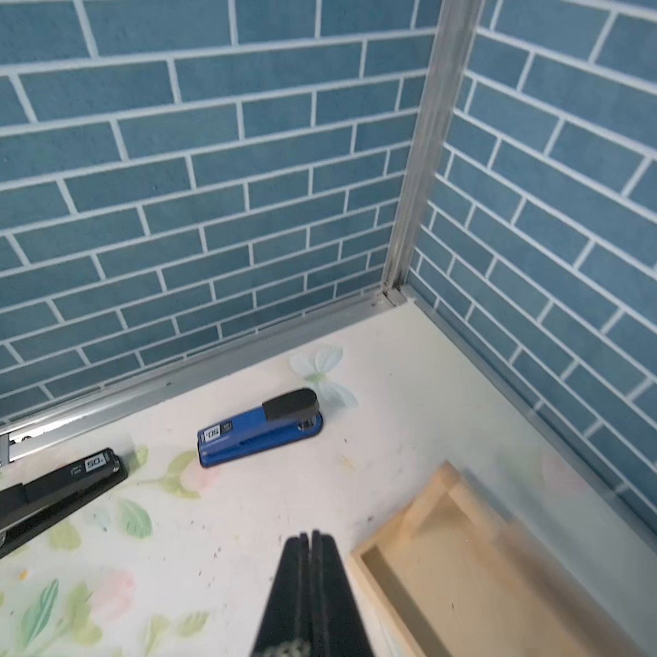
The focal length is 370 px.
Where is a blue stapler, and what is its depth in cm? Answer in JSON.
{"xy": [287, 418], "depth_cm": 43.7}
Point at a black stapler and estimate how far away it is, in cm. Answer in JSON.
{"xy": [6, 518], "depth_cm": 35.8}
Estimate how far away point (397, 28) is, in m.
0.416
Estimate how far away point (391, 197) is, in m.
0.586
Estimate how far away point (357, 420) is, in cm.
49.2
